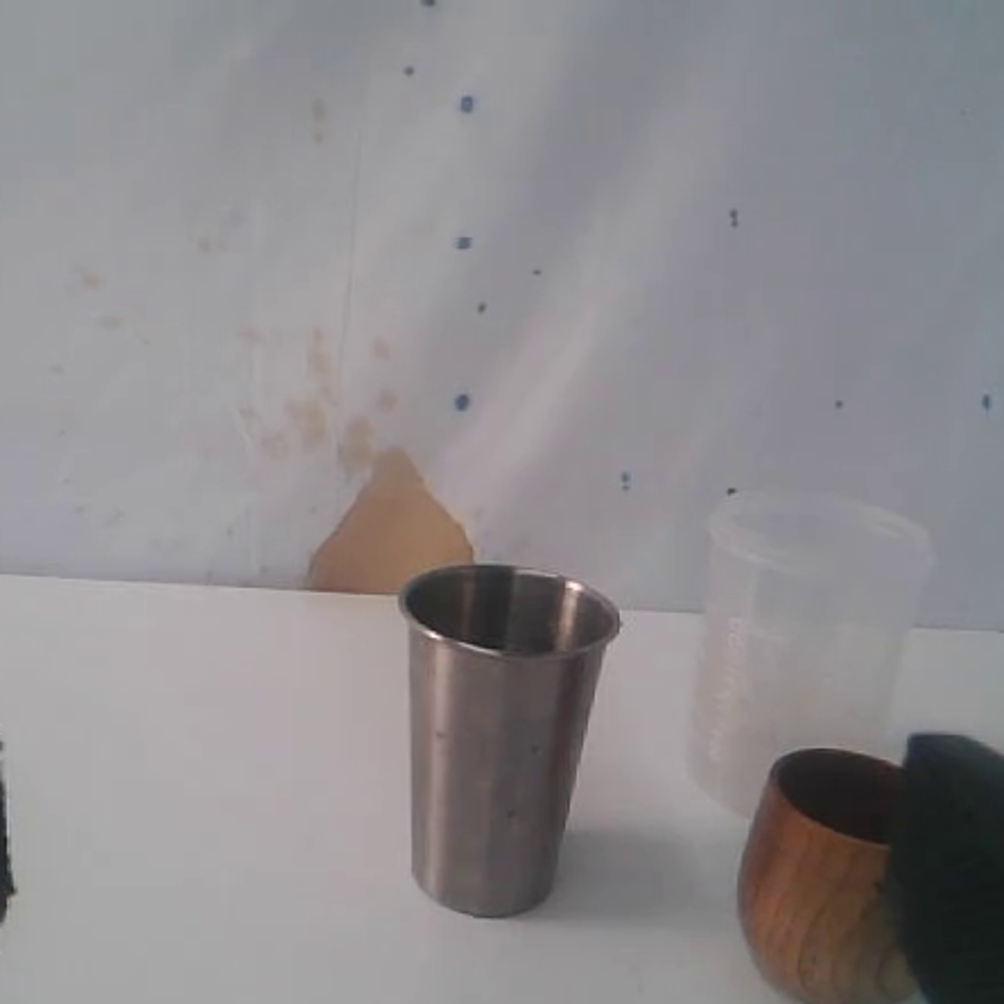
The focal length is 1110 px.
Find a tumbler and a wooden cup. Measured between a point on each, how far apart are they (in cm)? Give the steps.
Tumbler: pixel (507, 736), depth: about 41.2 cm
Wooden cup: pixel (824, 880), depth: about 38.9 cm
Gap across the image: about 11.7 cm
Depth gap = 41.2 - 38.9 = 2.3 cm
Straight-line distance = sqrt(gap across the image^2 + depth gap^2) = sqrt(11.7^2 + 2.3^2) = 11.9 cm
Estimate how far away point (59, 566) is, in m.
0.752
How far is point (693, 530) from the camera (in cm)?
75.7
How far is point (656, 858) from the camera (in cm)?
49.6
